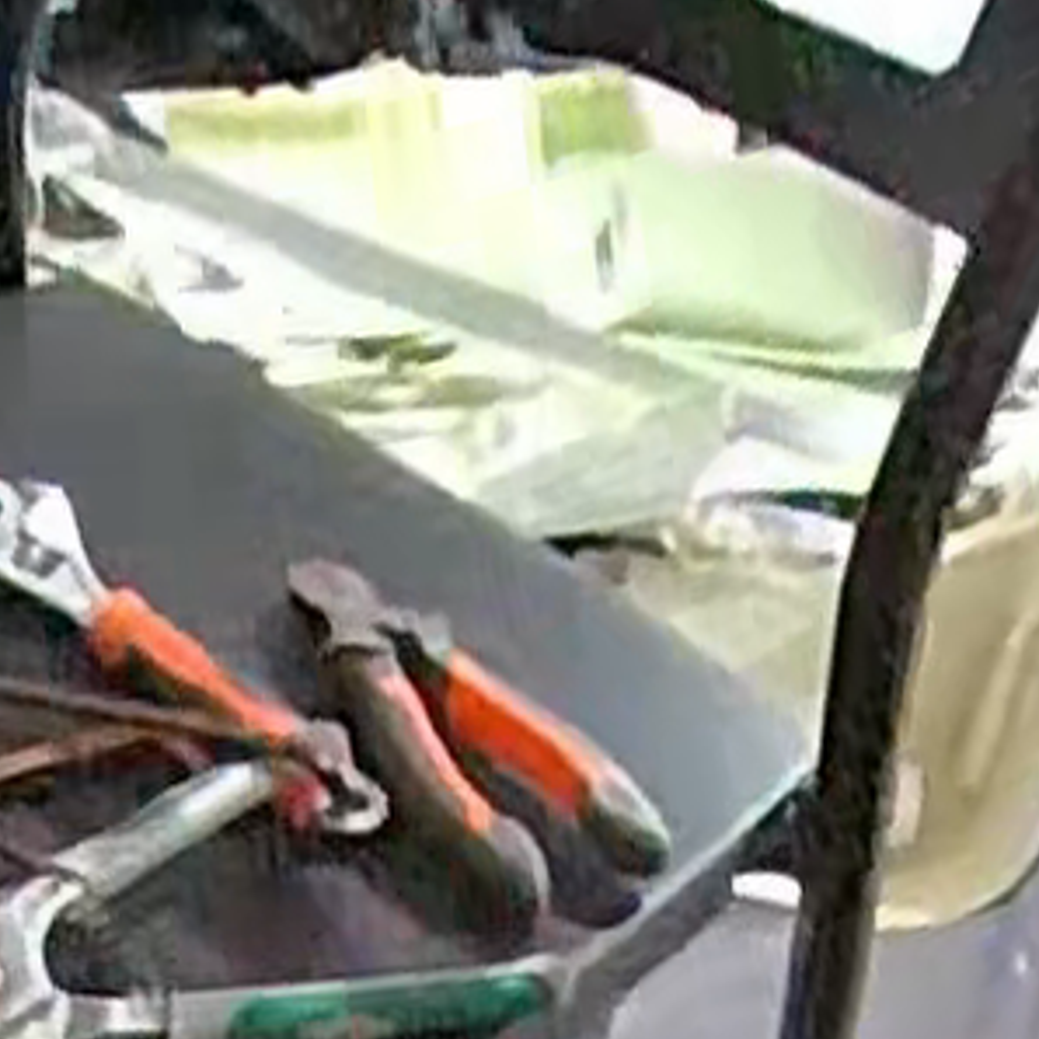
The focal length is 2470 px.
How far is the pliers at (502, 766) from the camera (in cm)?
67.9
